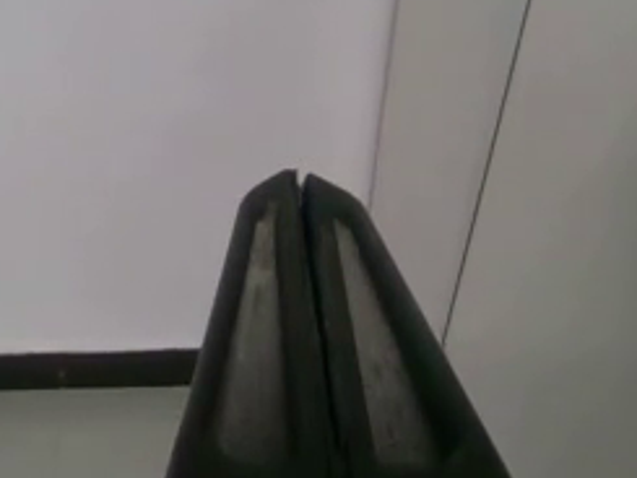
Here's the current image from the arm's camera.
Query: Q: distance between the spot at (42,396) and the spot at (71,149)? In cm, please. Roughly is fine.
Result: 45
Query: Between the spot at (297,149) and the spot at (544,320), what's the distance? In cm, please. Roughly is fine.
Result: 37
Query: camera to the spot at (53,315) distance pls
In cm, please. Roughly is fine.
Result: 118
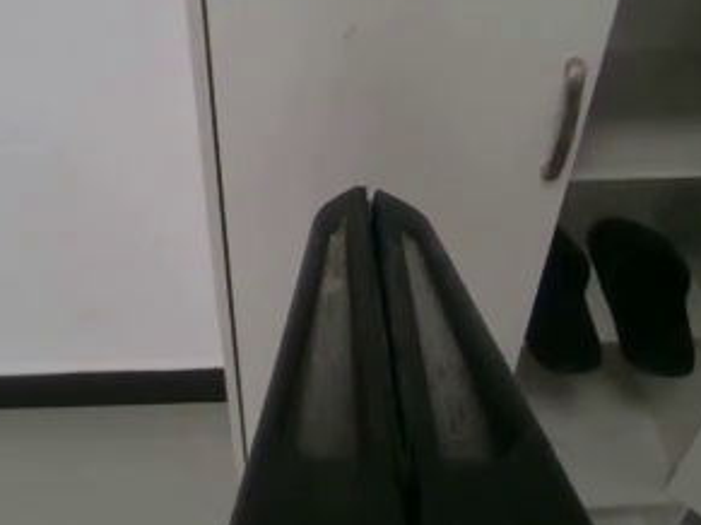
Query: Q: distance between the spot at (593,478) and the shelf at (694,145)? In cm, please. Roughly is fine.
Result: 49
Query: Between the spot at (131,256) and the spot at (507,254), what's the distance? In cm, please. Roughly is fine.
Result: 58
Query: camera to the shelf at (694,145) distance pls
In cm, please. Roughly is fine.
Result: 77
